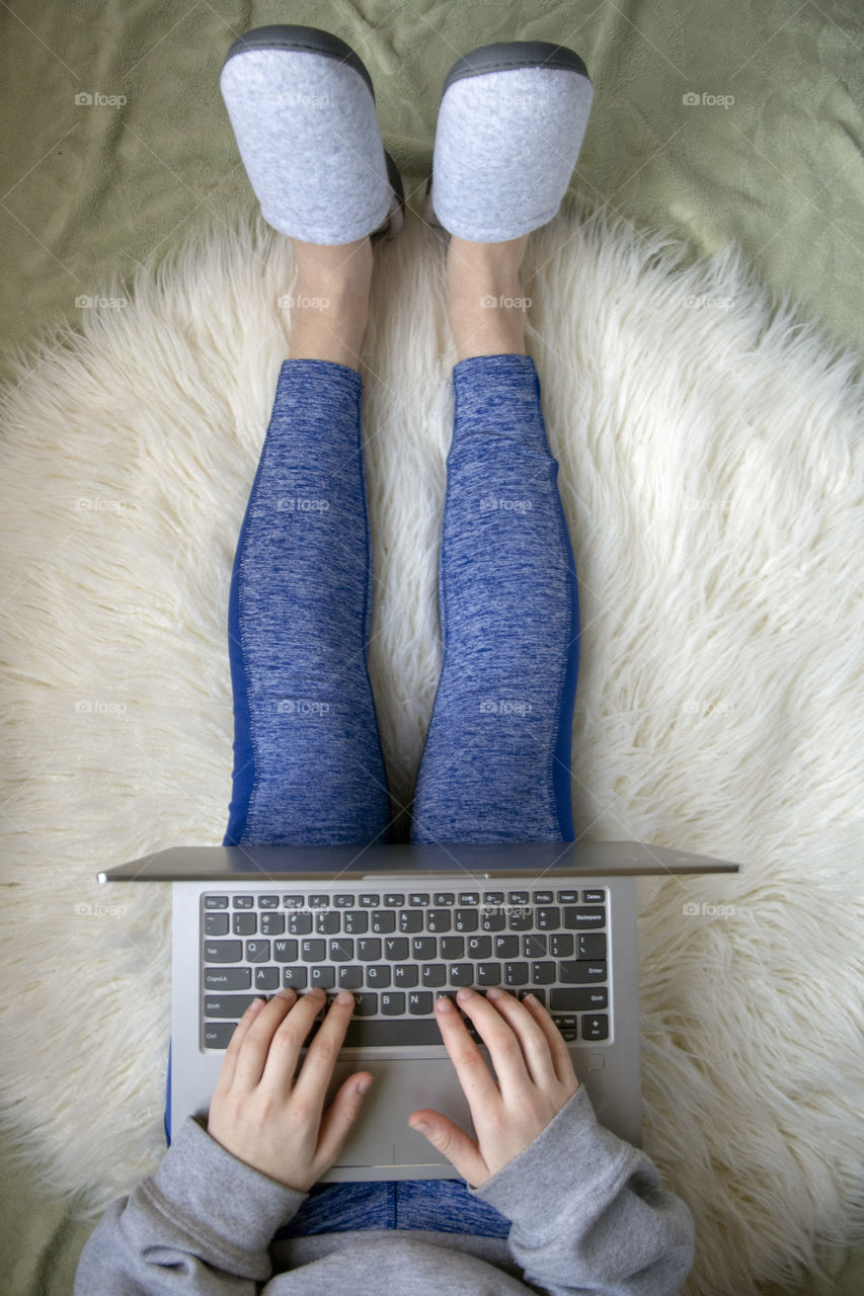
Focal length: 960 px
viewer distance to the laptop seen at column 409, row 966 ... 0.590 m
larger object (the hoodie cuff seen at column 550, row 1158 vs the laptop keyboard seen at column 403, row 957) ... the laptop keyboard
the laptop seen at column 409, row 966 longest dimension ... 0.349 m
